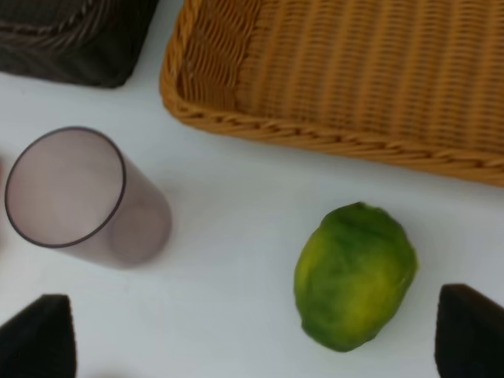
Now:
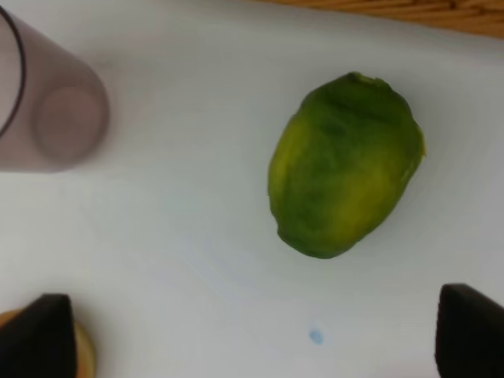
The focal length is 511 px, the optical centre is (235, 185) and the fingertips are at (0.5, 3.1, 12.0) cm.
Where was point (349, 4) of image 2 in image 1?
[353, 152]
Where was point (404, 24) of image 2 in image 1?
[394, 168]
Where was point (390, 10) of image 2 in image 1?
[382, 157]
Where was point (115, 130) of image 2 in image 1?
[173, 240]
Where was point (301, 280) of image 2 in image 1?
[321, 371]
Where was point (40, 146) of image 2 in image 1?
[113, 249]
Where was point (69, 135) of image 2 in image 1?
[141, 239]
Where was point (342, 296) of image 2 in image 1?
out of view
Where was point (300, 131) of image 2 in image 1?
[319, 242]
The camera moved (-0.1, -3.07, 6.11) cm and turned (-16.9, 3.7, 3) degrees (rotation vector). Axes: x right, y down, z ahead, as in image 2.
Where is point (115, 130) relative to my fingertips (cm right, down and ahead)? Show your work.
In image 1: (173, 240)
Lens distortion: small
Corrected for the turn = (173, 240) rotated by (16.9, -3.7, -3) degrees = (137, 92)
Parallax in y = 92 - 130 = -38 px
Pixels from centre = 92 - 185 = -93 px
Depth = (focal length × move down - pixels from centre × move ahead) / parallax = (511 × (-3.07) - (-93) × 6.11) / (-38) = (-1568.77 - (-568.23)) / (-38) = -1000.54 / (-38) = 26.3 cm
Right of the camera = (x - centre x) × depth / focal length = (115 - 235) × 26.3 / 511 = -6.2 cm
Down from the camera = (y - centre y) × depth / focal length = (130 - 185) × 26.3 / 511 = -2.8 cm
From the fingertips = (right, down, depth) - fingertips = (-6.2, -2.8, 26.3) - (0.5, 3.1, 12.0) = (-6.7, -5.9, 14.3) cm
Would the fingertips close on that exact spot? no
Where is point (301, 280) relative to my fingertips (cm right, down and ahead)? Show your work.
In image 1: (321, 371)
Lens distortion: small
Corrected for the turn = (321, 371) rotated by (16.9, -3.7, -3) degrees = (288, 208)
Parallax in y = 208 - 280 = -72 px
Pixels from centre = 208 - 185 = 23 px
Depth = (focal length × move down - pixels from centre × move ahead) / parallax = (511 × (-3.07) - 23 × 6.11) / (-72) = (-1568.77 - 140.53) / (-72) = -1709.3 / (-72) = 23.7 cm
Right of the camera = (x - centre x) × depth / focal length = (301 - 235) × 23.7 / 511 = 3.1 cm
Down from the camera = (y - centre y) × depth / focal length = (280 - 185) × 23.7 / 511 = 4.4 cm
From the fingertips = (right, down, depth) - fingertips = (3.1, 4.4, 23.7) - (0.5, 3.1, 12.0) = (2.6, 1.3, 11.7) cm
Would the fingertips close on that exact spot? no
